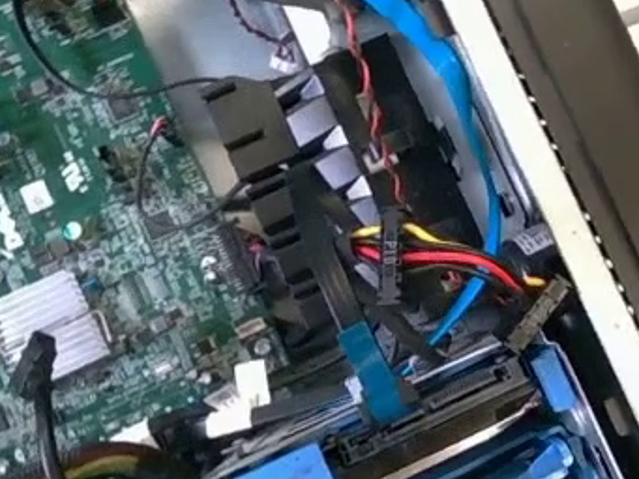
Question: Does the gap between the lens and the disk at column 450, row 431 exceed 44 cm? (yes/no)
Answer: no

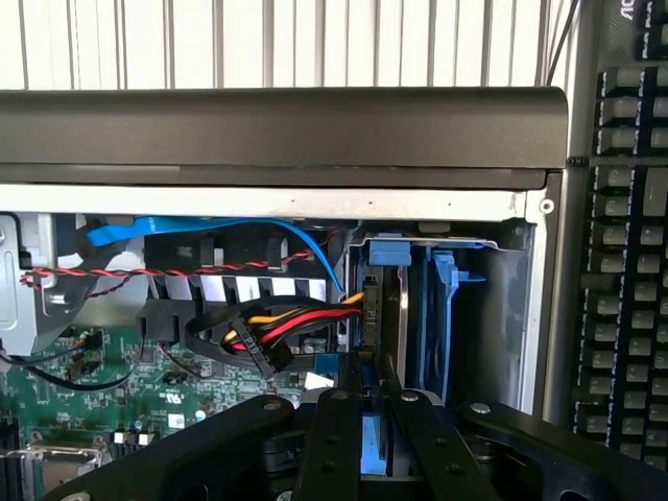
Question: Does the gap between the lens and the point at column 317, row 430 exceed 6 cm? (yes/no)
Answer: yes

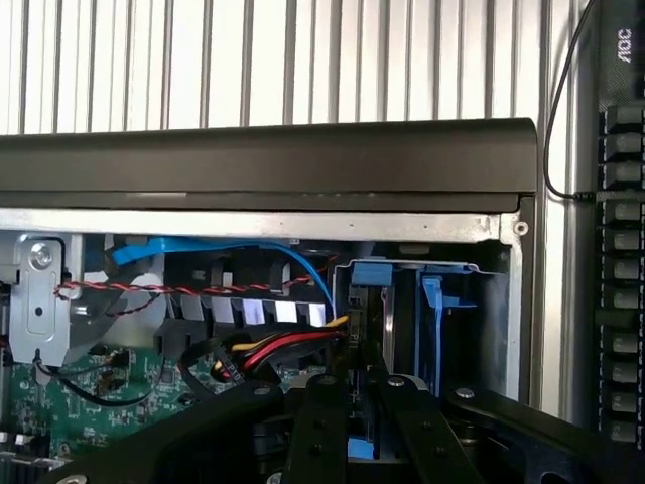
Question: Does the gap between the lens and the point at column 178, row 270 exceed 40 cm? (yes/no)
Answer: no

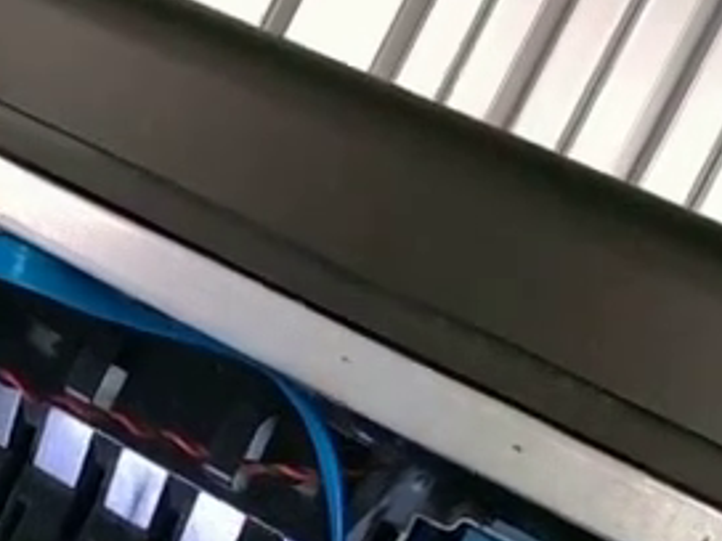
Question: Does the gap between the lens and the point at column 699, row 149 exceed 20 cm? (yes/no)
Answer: yes

